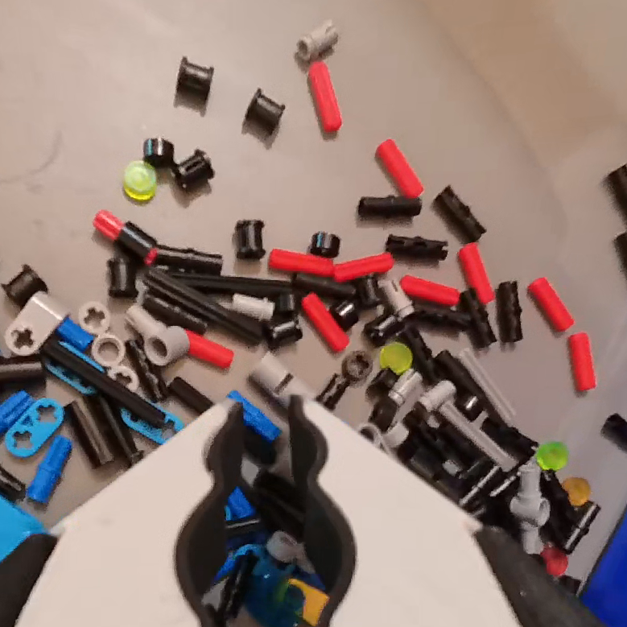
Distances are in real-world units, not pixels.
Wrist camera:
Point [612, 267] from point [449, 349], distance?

approximately 5.7 cm

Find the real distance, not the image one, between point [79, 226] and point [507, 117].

approximately 11.9 cm

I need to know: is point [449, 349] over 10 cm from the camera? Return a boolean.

true

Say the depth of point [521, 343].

approximately 18.6 cm

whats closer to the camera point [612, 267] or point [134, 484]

point [134, 484]

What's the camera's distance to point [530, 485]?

approximately 16.9 cm

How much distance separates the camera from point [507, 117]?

approximately 19.9 cm

